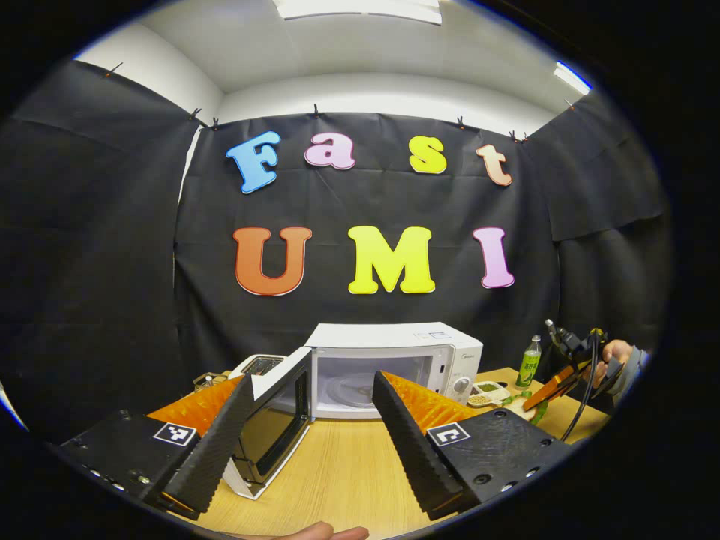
Could you figure out which of the spot at pixel <242, 178> and the spot at pixel <387, 401> is farther away? Tell me briefly.

That would be the spot at pixel <242, 178>.

Give an estimate of the distance between the spot at pixel <463, 272> and the spot at pixel <196, 203>. No need to be exact. Tell me briefly.

It's about 1132 mm.

distance from camera to the spot at pixel <202, 254>? No need to be exact. Tell me briefly.

Around 772 mm.

What's the depth to the spot at pixel <207, 166>? No need to be exact. Tell me briefly.

The spot at pixel <207, 166> sits about 818 mm away.

